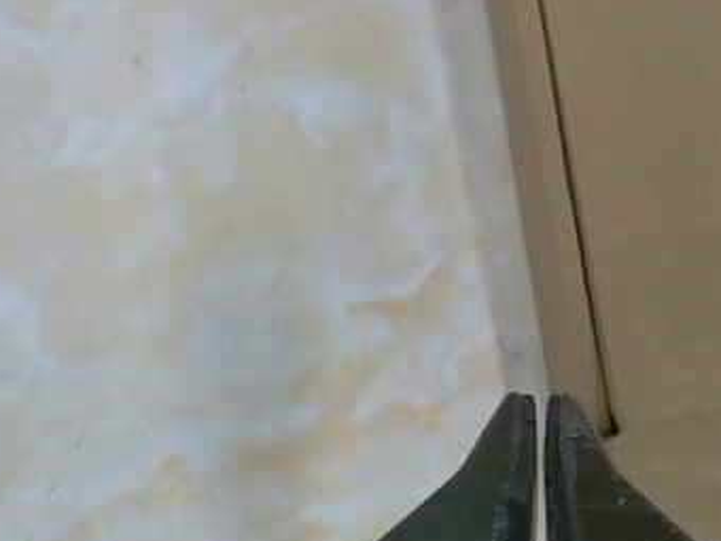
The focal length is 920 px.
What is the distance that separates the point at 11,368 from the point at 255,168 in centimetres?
7.3

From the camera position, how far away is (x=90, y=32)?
0.788 ft

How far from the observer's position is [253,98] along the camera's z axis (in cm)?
24.0

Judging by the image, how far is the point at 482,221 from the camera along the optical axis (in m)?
0.24

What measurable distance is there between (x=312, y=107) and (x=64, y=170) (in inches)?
2.38

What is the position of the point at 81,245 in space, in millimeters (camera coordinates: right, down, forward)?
(-64, -6, 234)

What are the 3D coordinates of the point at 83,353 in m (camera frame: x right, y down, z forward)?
(-0.063, 0.020, 0.231)

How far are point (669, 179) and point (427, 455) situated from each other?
91mm

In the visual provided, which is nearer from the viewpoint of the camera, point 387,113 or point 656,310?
point 656,310

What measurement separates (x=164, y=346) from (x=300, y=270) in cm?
3.7

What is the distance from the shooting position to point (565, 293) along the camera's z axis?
20.5 cm

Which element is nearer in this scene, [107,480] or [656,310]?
[656,310]

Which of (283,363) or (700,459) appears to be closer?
(700,459)

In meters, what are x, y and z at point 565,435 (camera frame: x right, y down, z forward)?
(0.027, 0.022, 0.118)

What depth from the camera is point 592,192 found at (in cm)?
20.8

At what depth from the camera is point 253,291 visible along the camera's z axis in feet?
0.77

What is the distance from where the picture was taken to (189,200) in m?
0.24

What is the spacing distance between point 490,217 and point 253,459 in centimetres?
8.5

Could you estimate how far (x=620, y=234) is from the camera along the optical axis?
20.7 cm

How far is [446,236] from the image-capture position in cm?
23.8
